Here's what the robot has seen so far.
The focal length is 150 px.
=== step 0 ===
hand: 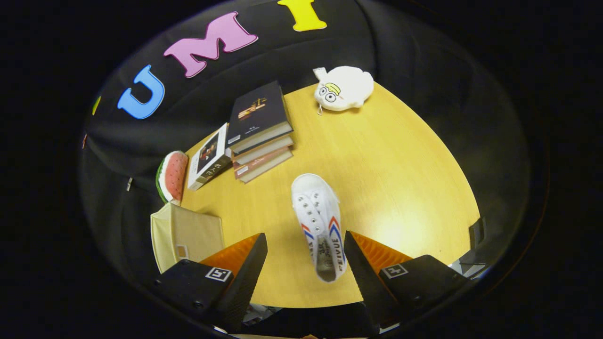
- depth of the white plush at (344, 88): 344 millimeters
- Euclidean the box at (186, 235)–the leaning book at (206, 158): 316 millimeters
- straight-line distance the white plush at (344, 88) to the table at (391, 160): 249 millimeters
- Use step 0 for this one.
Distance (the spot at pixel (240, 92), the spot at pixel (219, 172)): 463 millimeters
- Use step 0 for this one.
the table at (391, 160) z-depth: 303 millimeters
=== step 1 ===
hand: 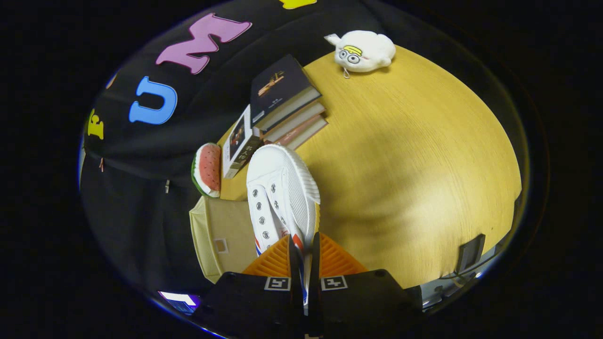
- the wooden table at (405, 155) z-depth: 229 millimeters
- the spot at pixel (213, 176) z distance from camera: 598 millimeters
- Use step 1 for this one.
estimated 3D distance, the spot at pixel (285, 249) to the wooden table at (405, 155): 248 millimeters
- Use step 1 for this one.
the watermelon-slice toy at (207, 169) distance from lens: 585 millimeters
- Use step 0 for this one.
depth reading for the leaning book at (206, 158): 457 millimeters
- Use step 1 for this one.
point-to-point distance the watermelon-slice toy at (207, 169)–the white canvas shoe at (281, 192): 602 millimeters
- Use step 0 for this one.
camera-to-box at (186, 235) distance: 250 millimeters
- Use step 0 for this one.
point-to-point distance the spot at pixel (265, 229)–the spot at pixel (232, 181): 212 millimeters
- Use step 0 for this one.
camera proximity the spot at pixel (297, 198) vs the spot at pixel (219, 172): the spot at pixel (297, 198)
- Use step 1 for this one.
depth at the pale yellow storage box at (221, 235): 279 millimeters
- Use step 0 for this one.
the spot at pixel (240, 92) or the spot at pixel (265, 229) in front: the spot at pixel (265, 229)
